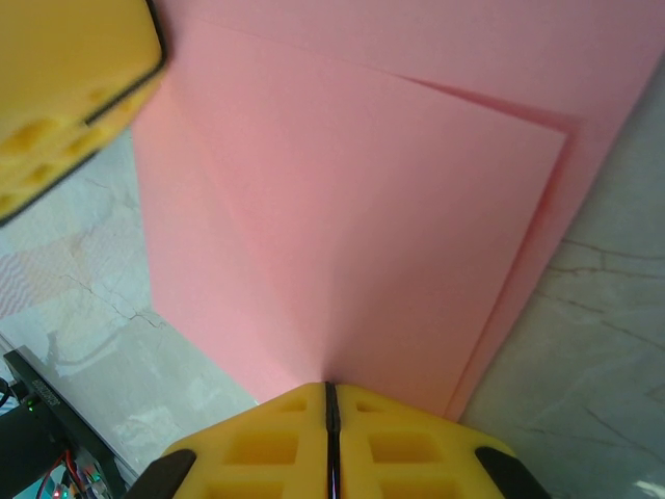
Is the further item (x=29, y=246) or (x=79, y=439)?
(x=79, y=439)

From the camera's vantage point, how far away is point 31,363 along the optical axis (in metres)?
0.37

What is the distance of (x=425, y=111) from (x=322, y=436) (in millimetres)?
52

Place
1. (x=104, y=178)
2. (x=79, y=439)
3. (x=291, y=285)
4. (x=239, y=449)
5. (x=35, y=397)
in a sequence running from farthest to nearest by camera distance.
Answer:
(x=35, y=397), (x=79, y=439), (x=104, y=178), (x=291, y=285), (x=239, y=449)

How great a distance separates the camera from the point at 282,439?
6.9cm

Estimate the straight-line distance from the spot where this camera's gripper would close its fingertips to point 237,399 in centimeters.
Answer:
4.6

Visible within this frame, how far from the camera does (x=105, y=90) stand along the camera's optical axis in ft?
0.24

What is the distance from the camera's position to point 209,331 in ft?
0.40

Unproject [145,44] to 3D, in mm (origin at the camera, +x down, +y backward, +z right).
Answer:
(-39, -75, -34)

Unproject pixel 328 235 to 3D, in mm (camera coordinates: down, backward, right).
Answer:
(-3, -75, 0)

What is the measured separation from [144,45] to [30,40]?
1.9cm

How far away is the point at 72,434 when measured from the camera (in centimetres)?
31.4

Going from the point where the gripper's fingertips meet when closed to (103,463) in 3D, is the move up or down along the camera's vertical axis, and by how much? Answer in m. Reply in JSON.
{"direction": "down", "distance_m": 0.118}

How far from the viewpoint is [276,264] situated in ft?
0.29

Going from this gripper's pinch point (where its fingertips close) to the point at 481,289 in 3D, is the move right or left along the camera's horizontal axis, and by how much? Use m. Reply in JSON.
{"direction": "right", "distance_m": 0.021}

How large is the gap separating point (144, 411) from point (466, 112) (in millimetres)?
203

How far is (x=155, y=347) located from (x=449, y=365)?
0.399ft

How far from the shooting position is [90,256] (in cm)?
15.9

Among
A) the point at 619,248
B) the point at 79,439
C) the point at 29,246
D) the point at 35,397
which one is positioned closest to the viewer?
the point at 619,248

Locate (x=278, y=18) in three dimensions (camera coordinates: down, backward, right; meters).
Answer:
(-0.036, -0.064, -0.008)

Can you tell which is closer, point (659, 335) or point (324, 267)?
point (659, 335)

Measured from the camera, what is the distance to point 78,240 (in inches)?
6.32

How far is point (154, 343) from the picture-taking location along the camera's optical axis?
15.3 cm

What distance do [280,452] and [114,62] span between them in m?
0.07

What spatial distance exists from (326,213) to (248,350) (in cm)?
5.4

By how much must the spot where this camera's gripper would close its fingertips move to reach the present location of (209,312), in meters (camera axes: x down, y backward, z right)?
(-0.018, -0.023, -0.035)

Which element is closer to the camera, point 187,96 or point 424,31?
point 424,31
